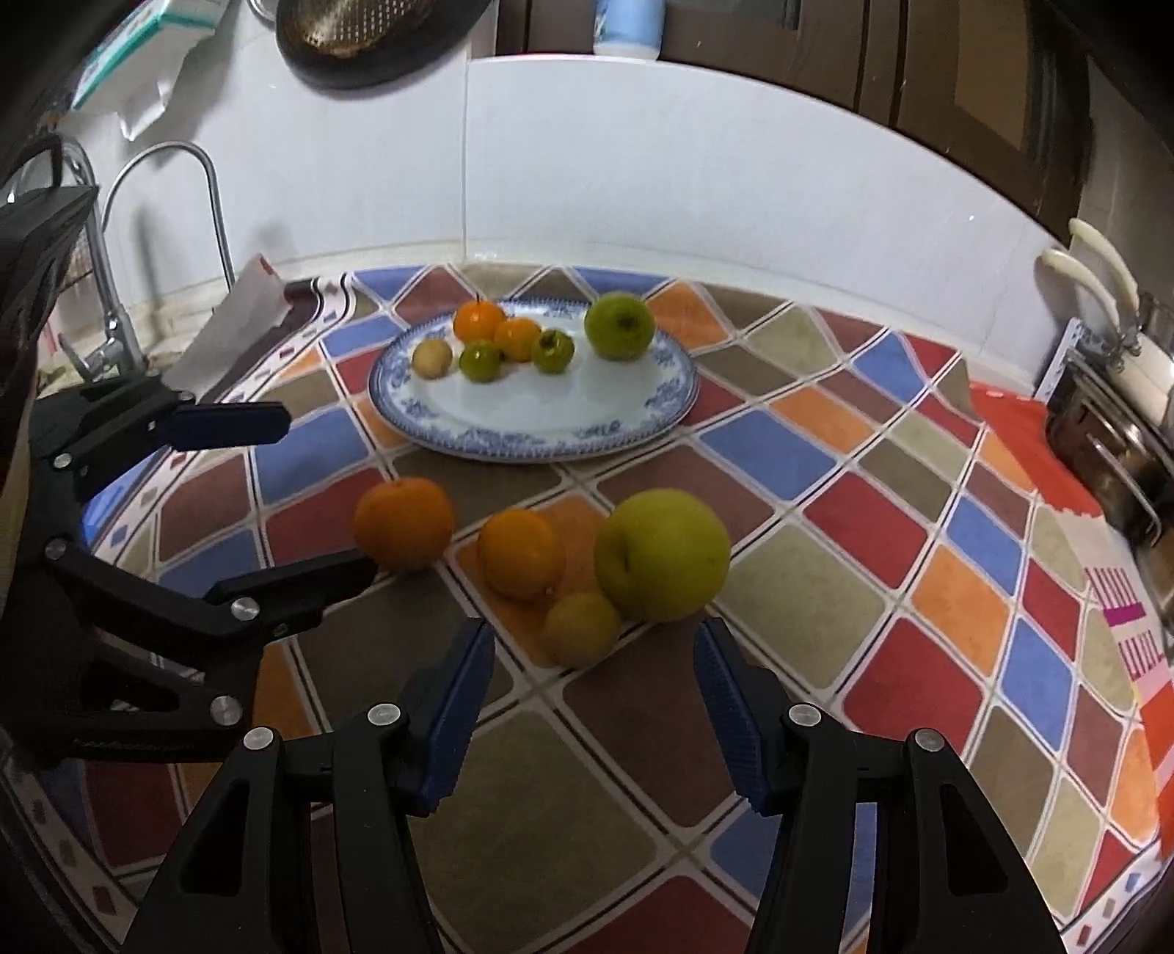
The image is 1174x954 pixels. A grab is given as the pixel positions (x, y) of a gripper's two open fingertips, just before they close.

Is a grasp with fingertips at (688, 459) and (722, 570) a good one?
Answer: No

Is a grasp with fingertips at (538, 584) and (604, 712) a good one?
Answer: No

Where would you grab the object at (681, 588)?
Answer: [[599, 506], [682, 684]]

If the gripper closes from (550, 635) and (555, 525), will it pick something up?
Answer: No

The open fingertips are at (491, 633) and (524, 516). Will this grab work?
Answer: Yes

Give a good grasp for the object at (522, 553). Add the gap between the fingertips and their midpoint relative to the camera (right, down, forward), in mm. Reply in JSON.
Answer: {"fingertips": [[454, 633], [574, 515]], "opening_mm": 74, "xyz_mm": [-29, 26, 176]}

